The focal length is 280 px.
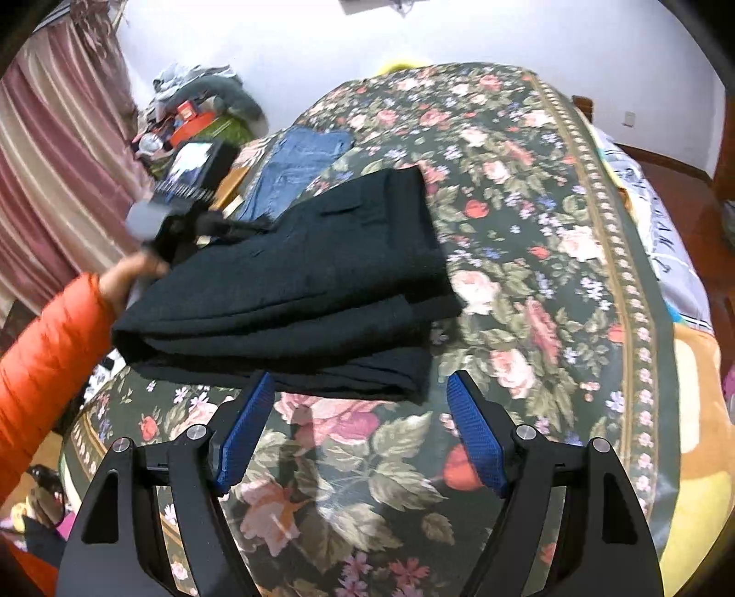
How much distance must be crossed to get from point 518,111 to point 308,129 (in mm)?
461

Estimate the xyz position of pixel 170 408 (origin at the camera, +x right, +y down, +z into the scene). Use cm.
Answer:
(-12.3, 6.8, 14.7)

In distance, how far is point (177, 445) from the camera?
0.062 m

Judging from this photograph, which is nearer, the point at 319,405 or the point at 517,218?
the point at 319,405

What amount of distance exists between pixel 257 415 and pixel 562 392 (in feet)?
0.637

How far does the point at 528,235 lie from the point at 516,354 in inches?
7.01

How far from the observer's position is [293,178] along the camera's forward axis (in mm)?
530

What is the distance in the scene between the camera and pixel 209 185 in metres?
0.224

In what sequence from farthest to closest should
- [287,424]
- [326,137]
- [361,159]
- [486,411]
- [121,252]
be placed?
[121,252] > [326,137] > [361,159] > [287,424] > [486,411]

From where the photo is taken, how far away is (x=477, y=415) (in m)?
0.082

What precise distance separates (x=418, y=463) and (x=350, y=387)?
0.171ft

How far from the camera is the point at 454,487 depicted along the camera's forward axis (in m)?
0.104

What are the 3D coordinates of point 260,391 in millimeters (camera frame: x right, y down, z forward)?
(-37, 32, 98)

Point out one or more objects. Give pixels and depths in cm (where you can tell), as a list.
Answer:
- orange blanket [698,413]
- floral bedspread [529,220]: 27.9 cm
- black pants [298,284]
- orange sleeve [50,335]

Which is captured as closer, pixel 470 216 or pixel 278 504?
pixel 278 504

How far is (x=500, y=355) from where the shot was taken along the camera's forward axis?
162 mm

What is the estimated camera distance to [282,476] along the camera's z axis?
0.112 meters

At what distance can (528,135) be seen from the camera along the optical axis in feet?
1.126
